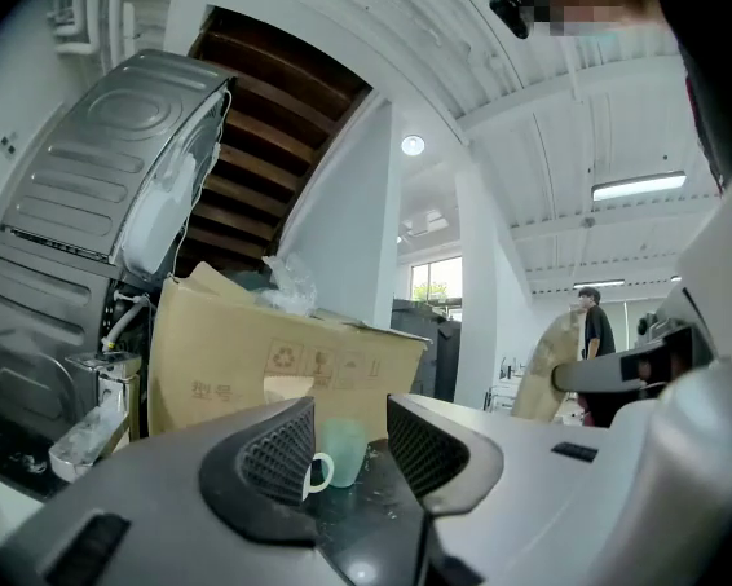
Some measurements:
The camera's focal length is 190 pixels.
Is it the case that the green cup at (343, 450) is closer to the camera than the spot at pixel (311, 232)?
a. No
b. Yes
b. Yes
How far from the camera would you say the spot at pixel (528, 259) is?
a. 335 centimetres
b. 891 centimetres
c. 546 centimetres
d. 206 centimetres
a. 335 centimetres
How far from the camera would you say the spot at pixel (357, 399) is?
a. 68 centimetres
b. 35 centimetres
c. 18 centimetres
b. 35 centimetres
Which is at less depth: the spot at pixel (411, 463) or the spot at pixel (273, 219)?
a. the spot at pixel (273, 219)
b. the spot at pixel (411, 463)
b. the spot at pixel (411, 463)
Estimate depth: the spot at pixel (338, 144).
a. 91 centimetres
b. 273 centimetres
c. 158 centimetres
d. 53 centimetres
c. 158 centimetres
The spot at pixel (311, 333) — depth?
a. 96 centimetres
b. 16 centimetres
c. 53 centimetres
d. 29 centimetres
d. 29 centimetres
